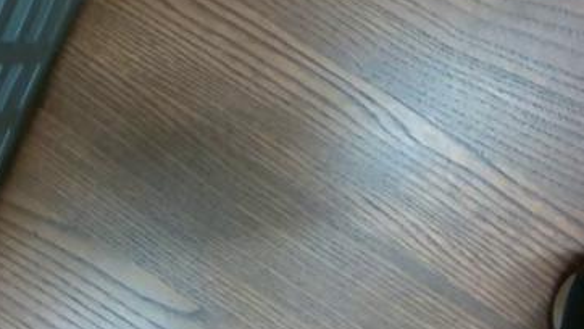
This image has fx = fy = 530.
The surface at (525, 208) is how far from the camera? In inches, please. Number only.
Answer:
12
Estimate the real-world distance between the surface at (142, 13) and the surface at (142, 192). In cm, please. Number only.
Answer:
10
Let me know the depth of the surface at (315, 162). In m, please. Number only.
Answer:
0.30
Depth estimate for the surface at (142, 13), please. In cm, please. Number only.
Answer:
29
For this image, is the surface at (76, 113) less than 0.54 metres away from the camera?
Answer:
Yes
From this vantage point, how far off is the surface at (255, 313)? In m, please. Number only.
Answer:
0.31
